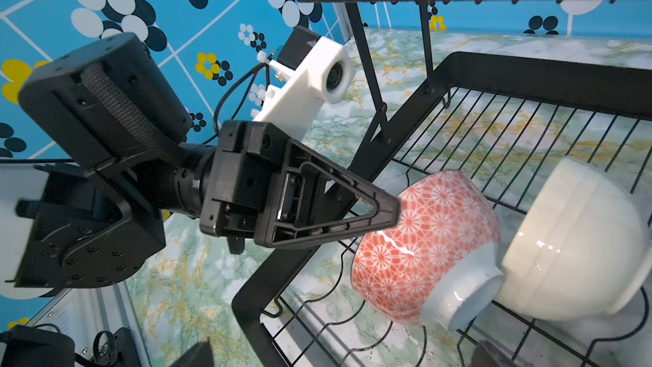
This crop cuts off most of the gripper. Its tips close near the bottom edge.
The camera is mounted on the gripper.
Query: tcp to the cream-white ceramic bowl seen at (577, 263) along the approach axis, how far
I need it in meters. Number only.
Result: 0.069
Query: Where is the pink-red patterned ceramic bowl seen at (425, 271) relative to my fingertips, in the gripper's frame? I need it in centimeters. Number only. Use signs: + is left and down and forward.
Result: [-5.5, 2.1, 6.9]
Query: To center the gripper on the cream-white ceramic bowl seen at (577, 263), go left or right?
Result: right
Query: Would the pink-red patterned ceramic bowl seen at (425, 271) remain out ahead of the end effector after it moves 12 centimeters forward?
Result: nope
